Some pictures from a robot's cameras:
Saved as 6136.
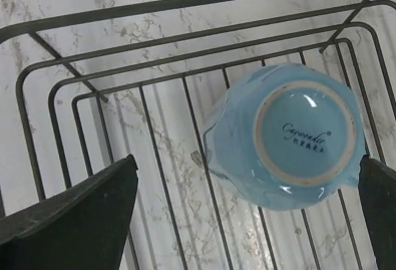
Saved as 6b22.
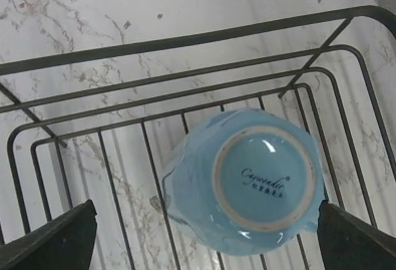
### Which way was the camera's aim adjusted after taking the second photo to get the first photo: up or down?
Down.

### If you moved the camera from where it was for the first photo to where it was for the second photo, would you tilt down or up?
Up.

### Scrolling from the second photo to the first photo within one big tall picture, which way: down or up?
Down.

